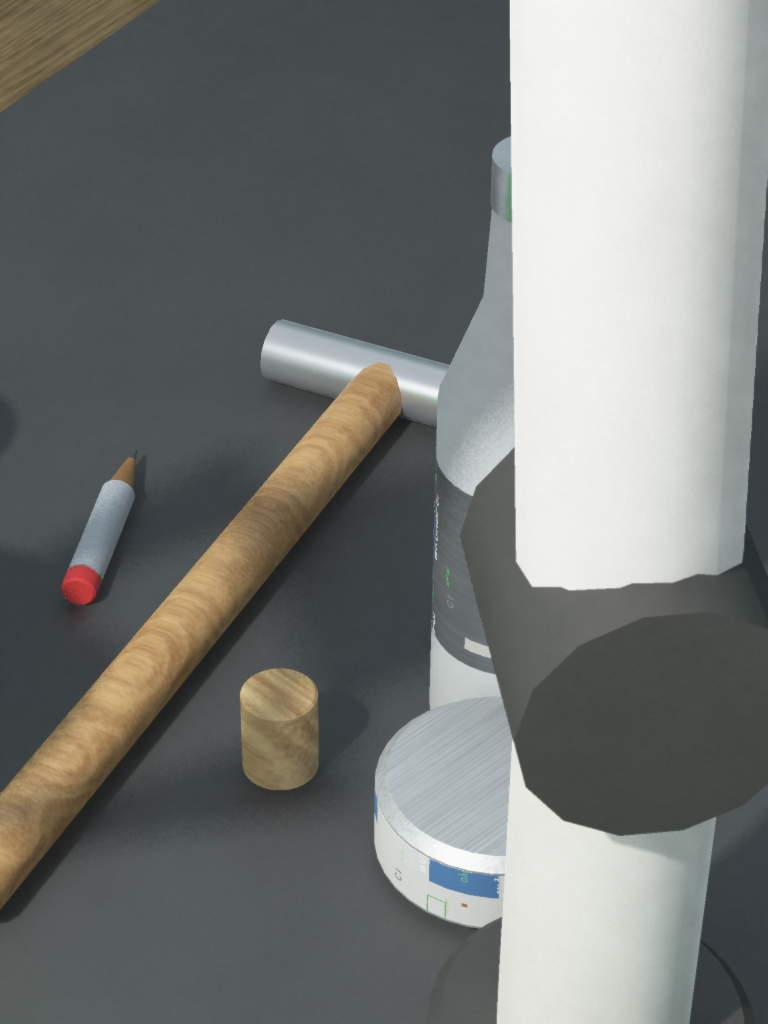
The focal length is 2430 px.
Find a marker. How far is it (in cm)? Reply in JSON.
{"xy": [100, 536], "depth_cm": 95.4}
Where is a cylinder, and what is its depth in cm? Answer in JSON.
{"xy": [279, 729], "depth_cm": 84.3}
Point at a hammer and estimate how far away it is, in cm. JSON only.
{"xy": [217, 577], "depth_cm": 91.7}
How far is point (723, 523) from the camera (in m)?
0.59
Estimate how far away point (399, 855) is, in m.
0.81
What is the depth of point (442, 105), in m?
1.26
